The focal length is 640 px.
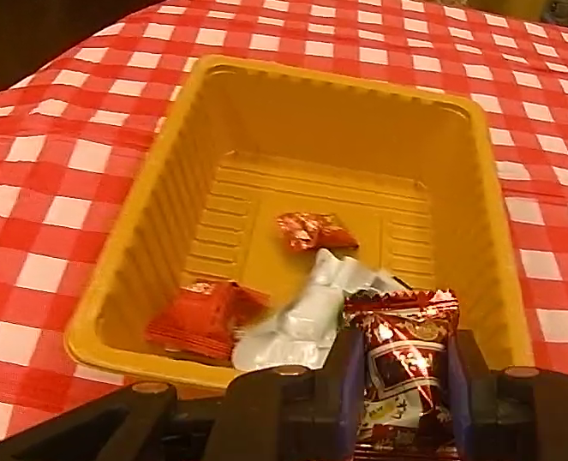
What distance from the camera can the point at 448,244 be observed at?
409 mm

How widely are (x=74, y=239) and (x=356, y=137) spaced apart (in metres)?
0.219

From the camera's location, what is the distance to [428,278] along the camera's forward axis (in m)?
0.411

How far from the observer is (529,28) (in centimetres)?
75.5

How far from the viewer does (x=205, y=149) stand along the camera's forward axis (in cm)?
44.8

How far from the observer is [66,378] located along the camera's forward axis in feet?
1.088

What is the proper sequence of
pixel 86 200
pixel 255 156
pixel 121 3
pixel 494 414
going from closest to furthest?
pixel 494 414, pixel 86 200, pixel 255 156, pixel 121 3

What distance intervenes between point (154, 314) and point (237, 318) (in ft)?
0.155

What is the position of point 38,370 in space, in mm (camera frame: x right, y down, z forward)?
(-139, 78, 333)

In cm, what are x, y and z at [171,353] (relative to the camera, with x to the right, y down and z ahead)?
(-6.3, 6.7, 34.2)

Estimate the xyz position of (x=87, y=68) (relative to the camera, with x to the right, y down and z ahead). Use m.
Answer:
(-0.188, -0.147, 0.567)

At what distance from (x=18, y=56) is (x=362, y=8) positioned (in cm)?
171.4

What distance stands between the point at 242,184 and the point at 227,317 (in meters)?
0.140

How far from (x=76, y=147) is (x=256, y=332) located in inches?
9.00

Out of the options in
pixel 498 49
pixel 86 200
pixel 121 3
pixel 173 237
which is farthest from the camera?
pixel 121 3

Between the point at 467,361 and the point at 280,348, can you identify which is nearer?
the point at 467,361

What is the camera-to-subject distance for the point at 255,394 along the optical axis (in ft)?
0.316

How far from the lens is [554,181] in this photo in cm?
50.3

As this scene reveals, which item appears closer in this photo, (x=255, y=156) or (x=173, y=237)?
(x=173, y=237)

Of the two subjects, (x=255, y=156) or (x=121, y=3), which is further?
(x=121, y=3)

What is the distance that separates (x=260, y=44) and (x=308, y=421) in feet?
1.888

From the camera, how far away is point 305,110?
469 mm

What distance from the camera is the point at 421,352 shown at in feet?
0.468
